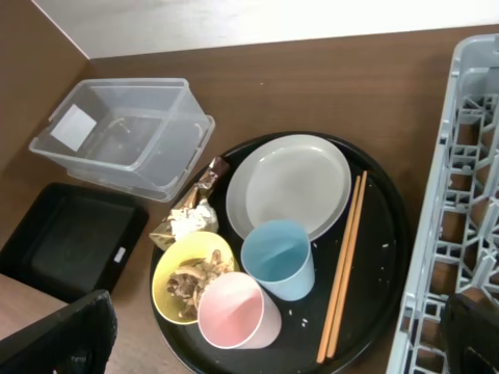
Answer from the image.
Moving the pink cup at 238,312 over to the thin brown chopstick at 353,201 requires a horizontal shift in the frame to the right.
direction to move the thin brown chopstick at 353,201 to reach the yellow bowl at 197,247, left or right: left
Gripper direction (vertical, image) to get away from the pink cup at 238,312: up.
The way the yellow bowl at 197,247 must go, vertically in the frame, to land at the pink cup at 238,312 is down.
